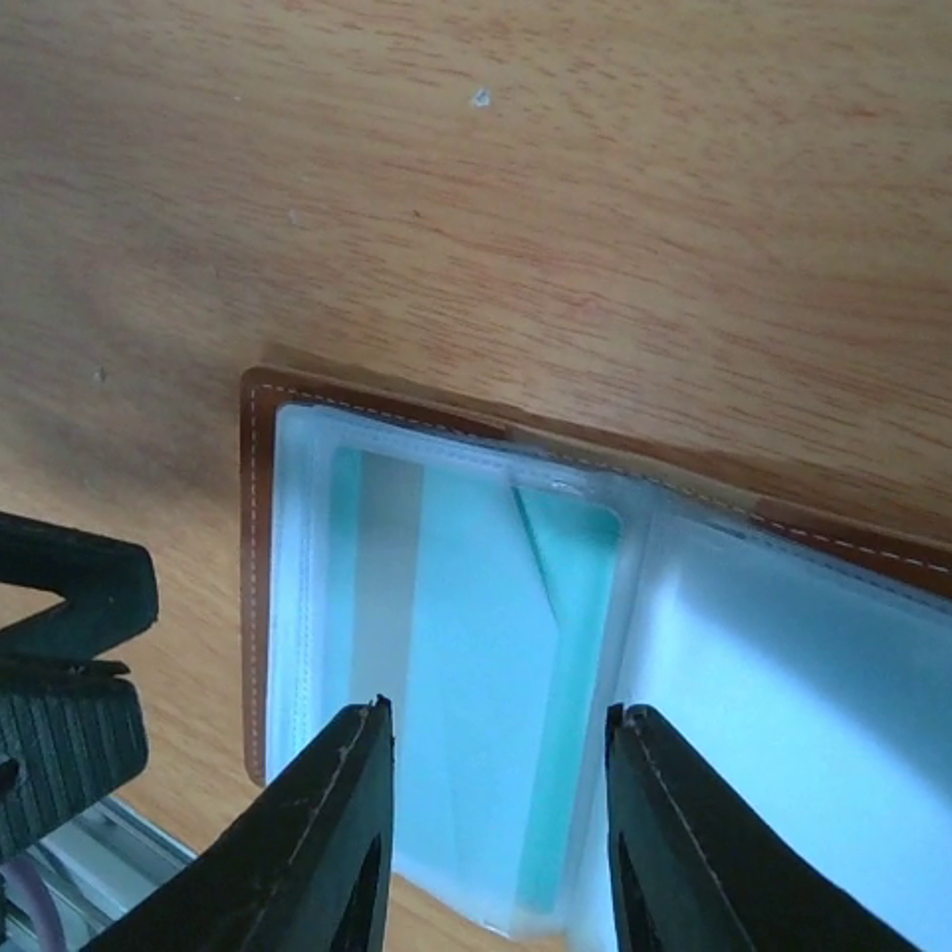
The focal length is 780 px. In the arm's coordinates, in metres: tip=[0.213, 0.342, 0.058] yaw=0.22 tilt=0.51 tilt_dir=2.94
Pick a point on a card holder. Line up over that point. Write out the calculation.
Card holder: at (643, 595)
Spot straight below the gripper: (600, 631)
Offset right in the picture ~ 0.007 m
Offset up in the picture ~ 0.008 m
Picture right, in the arm's axes = (cos(yaw), sin(yaw)) = (cos(0.22), sin(0.22)) = (0.976, 0.218)
Picture up, in the arm's axes = (-sin(yaw), cos(yaw)) = (-0.218, 0.976)
Move = offset right * picture right + offset up * picture up = 0.007 * (0.976, 0.218) + 0.008 * (-0.218, 0.976) = (0.005, 0.009) m
New position = tip + move = (0.213, 0.342) + (0.005, 0.009) = (0.218, 0.351) m
Distance to move = sqrt(0.005**2 + 0.009**2) = 0.010 m
Lined up before the move (within 0.02 m)? 0.010 < 0.02, so yes
